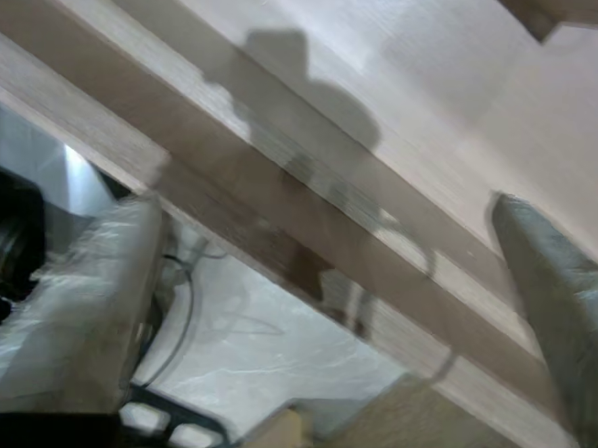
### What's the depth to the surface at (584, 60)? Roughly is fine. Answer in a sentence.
The depth is 13 in.

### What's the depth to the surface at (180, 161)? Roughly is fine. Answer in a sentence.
The depth is 8 in.

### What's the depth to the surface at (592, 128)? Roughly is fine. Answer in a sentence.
The depth is 14 in.

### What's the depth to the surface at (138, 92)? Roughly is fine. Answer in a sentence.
The depth is 9 in.

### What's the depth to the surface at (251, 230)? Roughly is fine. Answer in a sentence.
The depth is 8 in.

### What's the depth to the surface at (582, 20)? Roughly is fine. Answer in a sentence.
The depth is 11 in.

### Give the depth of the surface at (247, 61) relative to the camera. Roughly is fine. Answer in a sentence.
It's roughly 13 in from the lens.

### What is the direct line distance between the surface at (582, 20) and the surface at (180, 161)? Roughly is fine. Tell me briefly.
About 10 in apart.

